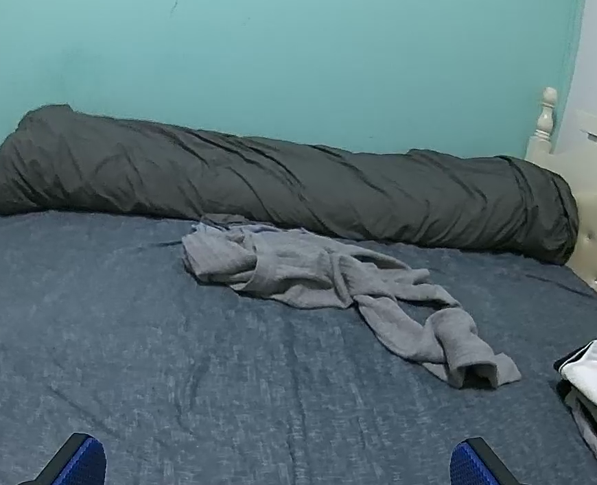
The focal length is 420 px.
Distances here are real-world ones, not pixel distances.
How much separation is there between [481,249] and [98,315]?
3.431ft

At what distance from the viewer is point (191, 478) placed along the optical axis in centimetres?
42.1

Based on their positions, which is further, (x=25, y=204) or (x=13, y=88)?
(x=13, y=88)

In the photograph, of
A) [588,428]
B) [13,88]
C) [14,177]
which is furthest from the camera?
[13,88]

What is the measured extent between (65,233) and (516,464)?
1.027m

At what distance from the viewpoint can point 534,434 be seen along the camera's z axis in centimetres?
57.0

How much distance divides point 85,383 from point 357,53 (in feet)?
3.831

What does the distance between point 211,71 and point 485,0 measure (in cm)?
94.4

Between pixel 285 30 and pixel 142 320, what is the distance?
95.5 centimetres

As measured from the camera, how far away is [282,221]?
107.8 centimetres

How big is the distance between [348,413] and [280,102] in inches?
38.51

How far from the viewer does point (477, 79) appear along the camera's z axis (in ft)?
4.221

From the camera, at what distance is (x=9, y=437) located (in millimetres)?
394

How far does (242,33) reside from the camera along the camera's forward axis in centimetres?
116.3

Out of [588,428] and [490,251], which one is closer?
[588,428]

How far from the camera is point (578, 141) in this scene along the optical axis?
120.6 centimetres

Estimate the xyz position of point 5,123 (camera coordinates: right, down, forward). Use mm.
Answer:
(-952, -442, 1125)

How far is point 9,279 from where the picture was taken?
27.47 inches

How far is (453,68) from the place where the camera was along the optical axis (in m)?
1.268

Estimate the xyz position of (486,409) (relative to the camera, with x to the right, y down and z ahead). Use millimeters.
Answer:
(321, 266, 617)

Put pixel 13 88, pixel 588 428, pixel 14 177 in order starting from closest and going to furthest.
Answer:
pixel 588 428 → pixel 14 177 → pixel 13 88

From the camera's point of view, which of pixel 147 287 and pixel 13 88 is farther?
pixel 13 88

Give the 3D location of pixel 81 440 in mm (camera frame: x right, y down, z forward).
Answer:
(-58, 51, 92)
